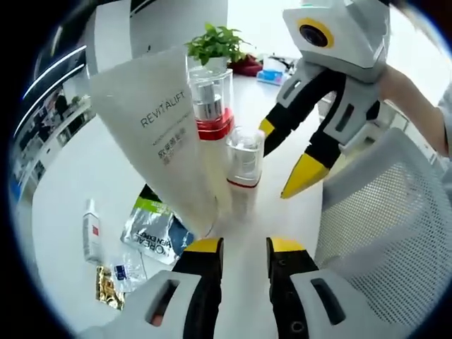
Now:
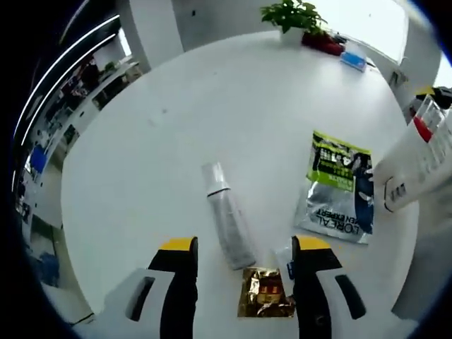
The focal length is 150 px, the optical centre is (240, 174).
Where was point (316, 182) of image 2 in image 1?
[141, 208]
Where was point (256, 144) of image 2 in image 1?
[118, 183]
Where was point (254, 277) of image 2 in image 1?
[100, 273]
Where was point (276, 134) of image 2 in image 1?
[132, 173]
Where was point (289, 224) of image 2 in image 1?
[119, 239]
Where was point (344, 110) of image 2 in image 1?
hidden
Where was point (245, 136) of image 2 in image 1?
[114, 178]
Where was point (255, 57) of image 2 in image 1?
hidden
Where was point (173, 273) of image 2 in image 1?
on the gripper
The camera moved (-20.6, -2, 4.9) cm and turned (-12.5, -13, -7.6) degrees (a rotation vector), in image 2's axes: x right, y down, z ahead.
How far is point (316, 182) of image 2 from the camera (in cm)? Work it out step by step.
Same point in image 1: (141, 208)
Lens distortion: too large to triangulate
Estimated depth ≈ 17.6 cm
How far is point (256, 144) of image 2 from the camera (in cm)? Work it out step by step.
Same point in image 1: (118, 183)
Lens distortion: too large to triangulate
Estimated depth ≈ 21.7 cm
